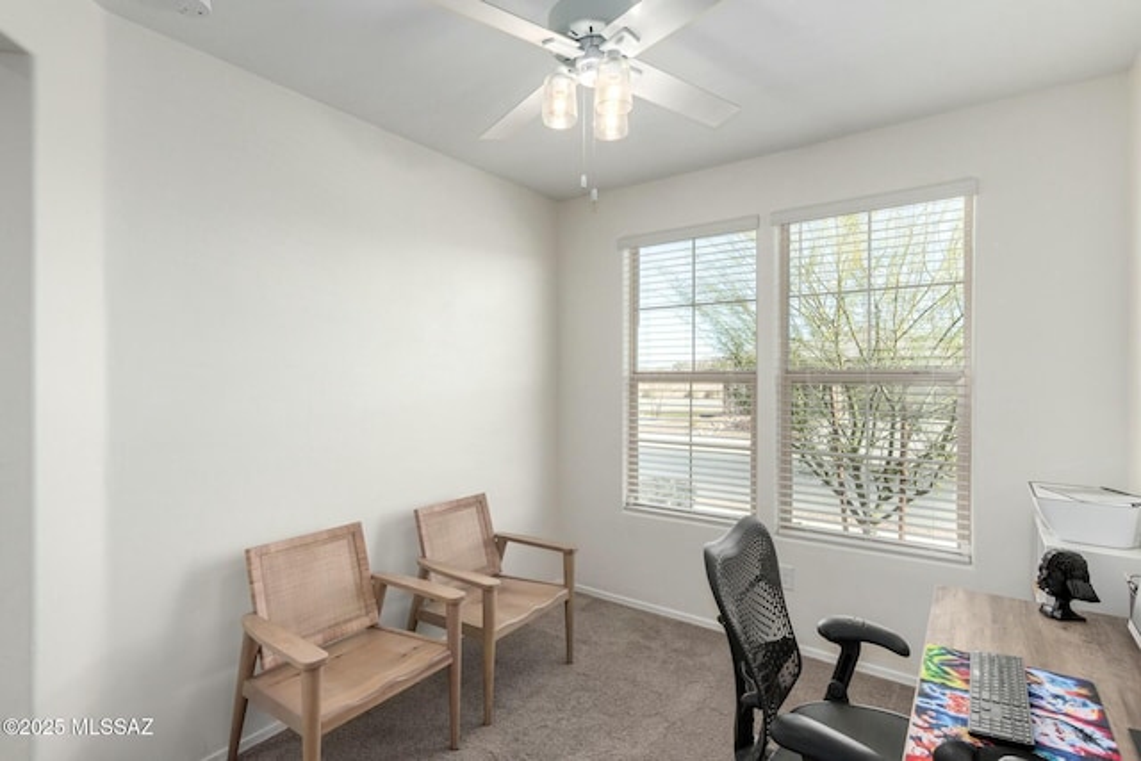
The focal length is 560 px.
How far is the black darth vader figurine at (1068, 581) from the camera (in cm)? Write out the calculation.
Opposite edges: (1068, 549), (1068, 621)
Real size ≈ 22.6 cm
Size in pixels = 621 - 549 = 72 px
Depth = focal length × real size / size in pixels = 560 × 22.6 / 72 = 175.8 cm
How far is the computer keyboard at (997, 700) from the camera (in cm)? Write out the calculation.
Opposite edges: (1001, 654), (1001, 741)
Real size ≈ 20.4 cm
Size in pixels = 741 - 654 = 87 px
Depth = focal length × real size / size in pixels = 560 × 20.4 / 87 = 131.3 cm
